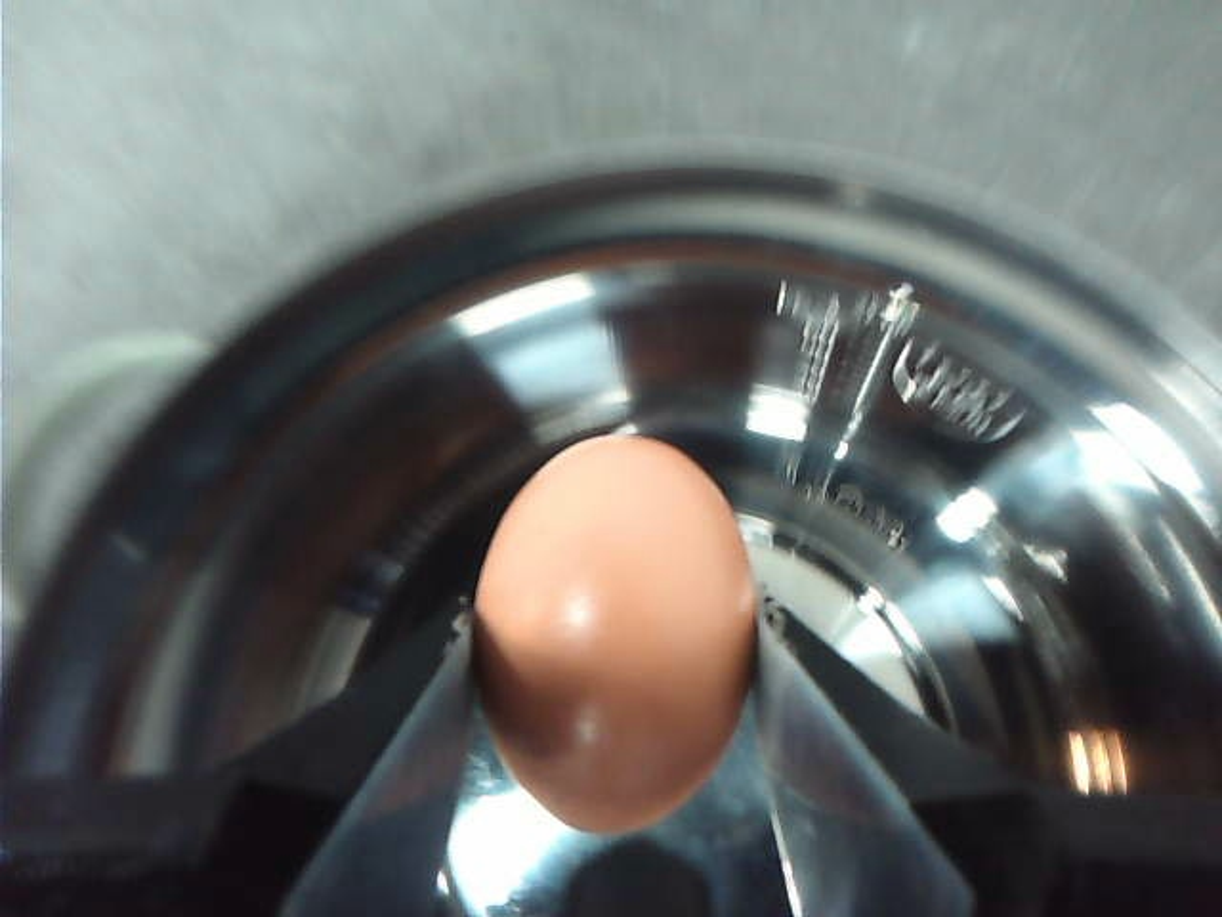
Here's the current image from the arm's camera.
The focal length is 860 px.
Is the brown egg @ [617, 591] more than 2 centimetres in width?
(a) Yes (b) No
Answer: (a) Yes
Tell me how long the brown egg @ [617, 591] is, end to end.
(a) 2.8 centimetres (b) 5.6 centimetres
Answer: (b) 5.6 centimetres
Where along the depth axis is the brown egg @ [617, 591], counting from the camera?
(a) 11.1 centimetres (b) 20.4 centimetres
Answer: (a) 11.1 centimetres
